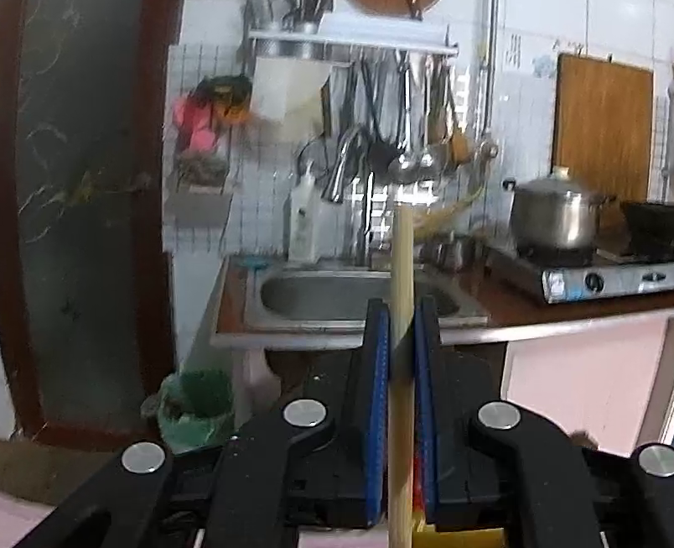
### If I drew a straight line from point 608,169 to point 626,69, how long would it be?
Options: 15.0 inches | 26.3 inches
15.0 inches

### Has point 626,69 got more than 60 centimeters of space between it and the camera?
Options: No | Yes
Yes

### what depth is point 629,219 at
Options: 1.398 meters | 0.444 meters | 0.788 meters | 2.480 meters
1.398 meters

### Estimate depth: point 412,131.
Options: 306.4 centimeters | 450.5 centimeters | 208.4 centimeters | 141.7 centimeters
141.7 centimeters

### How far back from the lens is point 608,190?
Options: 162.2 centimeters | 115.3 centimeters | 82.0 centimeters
162.2 centimeters

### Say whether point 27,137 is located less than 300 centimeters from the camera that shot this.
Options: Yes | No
Yes

